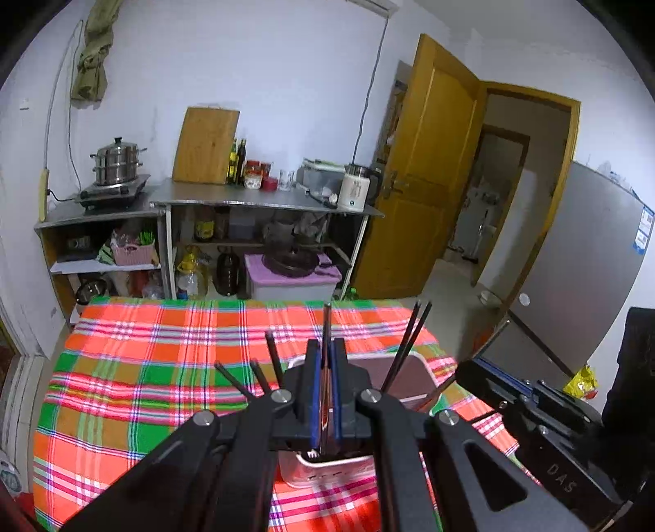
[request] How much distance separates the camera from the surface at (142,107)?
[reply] 0.8 m
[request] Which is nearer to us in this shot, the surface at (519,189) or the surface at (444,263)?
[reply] the surface at (519,189)
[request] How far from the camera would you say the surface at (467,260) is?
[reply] 3.5 m
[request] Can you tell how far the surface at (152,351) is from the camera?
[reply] 0.3 m
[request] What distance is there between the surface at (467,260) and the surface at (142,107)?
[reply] 4.3 m
